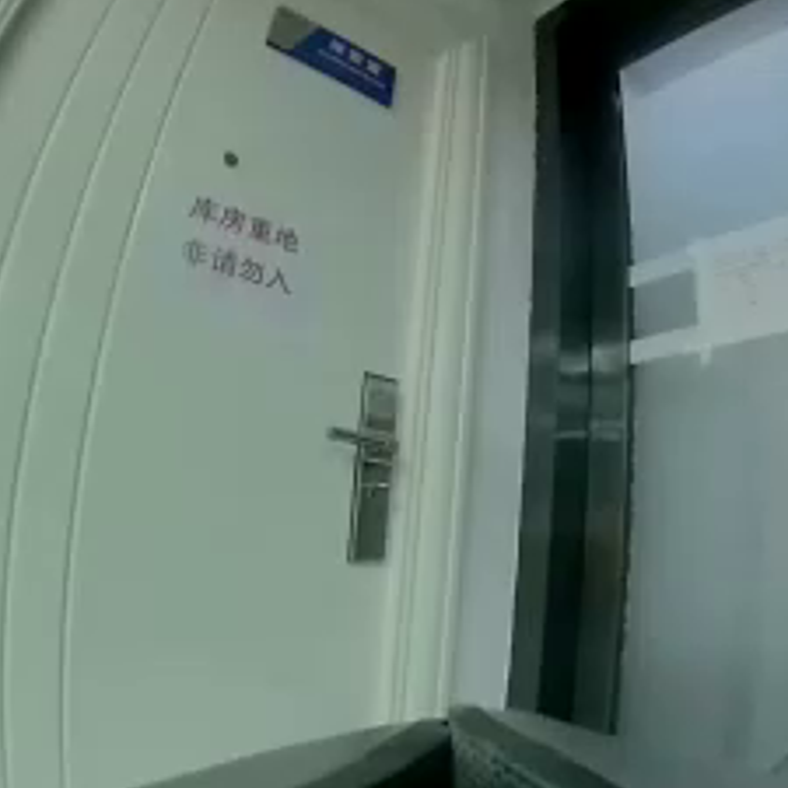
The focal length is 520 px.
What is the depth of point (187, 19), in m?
0.742
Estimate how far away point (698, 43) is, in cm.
112.2
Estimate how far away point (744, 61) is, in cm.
101.6
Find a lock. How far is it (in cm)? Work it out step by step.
Pixel: (369, 467)
Endpoints: (364, 372), (364, 562)
Span in pixels = 562 - 372 = 190 px
Actual span ~ 34.4 cm
Distance from the camera = focal length * actual span / span in pixels = 520 * 34.4 / 190 = 94.1 cm
